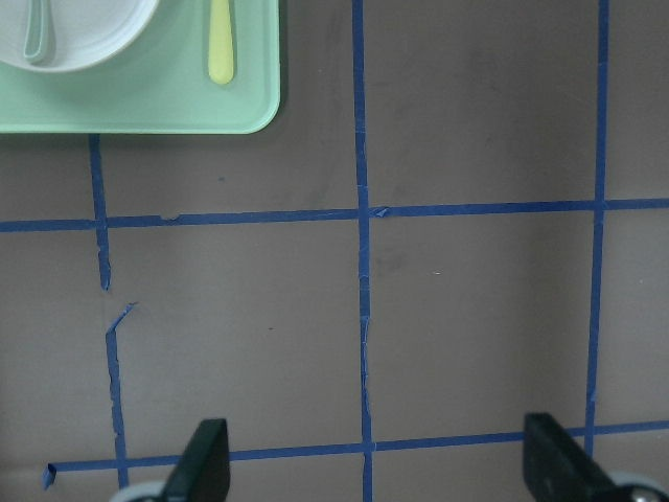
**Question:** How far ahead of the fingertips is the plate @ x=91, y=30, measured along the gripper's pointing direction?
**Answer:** 11.4 in

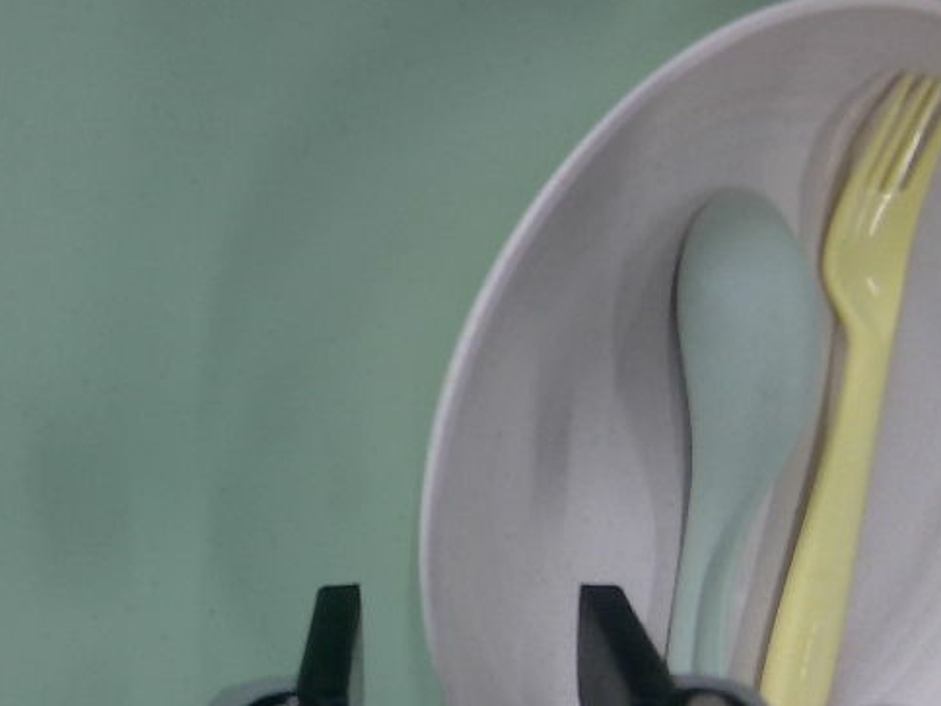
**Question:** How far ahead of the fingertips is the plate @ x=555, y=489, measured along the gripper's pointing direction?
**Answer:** 1.5 in

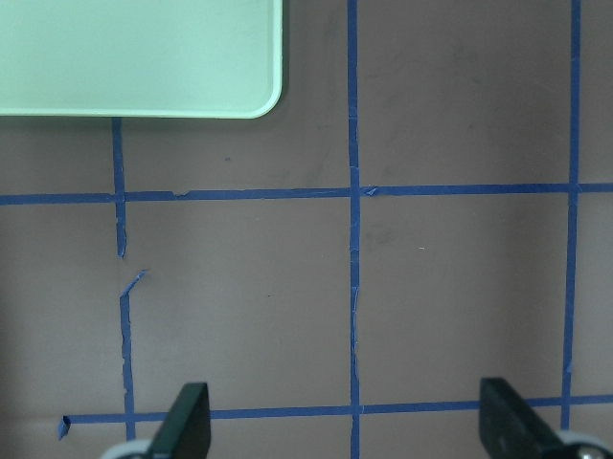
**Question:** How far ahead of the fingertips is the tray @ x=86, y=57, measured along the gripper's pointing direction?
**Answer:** 12.1 in

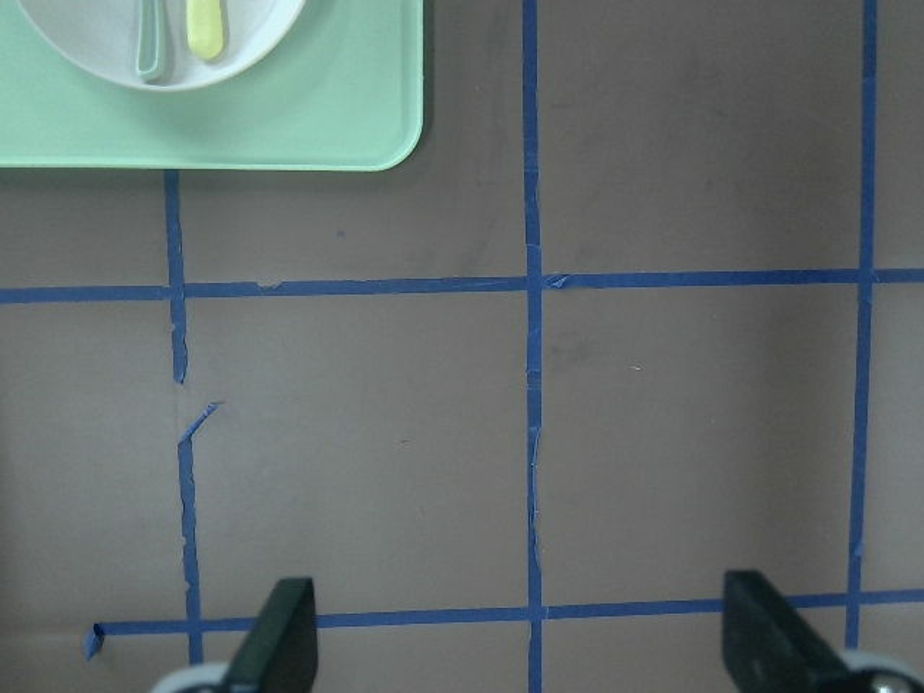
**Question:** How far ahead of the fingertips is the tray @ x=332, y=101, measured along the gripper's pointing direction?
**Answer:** 12.2 in

